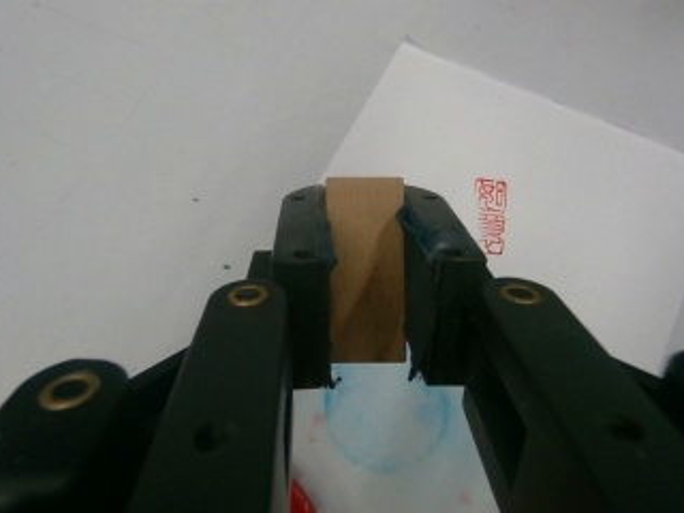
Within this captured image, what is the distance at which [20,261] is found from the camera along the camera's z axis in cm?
19.3

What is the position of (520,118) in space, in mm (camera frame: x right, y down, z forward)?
(77, -59, 200)

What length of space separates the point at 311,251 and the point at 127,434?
41mm

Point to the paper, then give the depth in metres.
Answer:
(576,201), 0.189 metres

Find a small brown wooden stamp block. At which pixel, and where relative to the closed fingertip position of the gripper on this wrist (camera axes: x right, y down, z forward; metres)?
[366,266], offset (0.002, 0.007, -0.007)

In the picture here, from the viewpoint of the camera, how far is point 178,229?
0.19 metres

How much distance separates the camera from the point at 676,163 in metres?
0.19

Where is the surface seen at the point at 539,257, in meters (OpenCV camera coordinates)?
(0.078, 0.000, 0.183)

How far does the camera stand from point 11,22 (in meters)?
0.23

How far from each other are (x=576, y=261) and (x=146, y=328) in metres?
0.17

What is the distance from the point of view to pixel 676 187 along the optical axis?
0.19 metres

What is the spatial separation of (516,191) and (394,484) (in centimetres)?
12.3

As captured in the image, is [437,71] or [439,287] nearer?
[439,287]

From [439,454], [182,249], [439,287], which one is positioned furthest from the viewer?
[182,249]

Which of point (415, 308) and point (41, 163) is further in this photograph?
point (41, 163)

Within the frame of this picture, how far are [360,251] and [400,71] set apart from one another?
13.9 centimetres

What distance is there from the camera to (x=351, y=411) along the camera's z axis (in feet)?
0.56

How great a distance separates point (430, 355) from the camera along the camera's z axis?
0.285 ft

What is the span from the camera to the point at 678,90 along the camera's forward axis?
0.658 ft
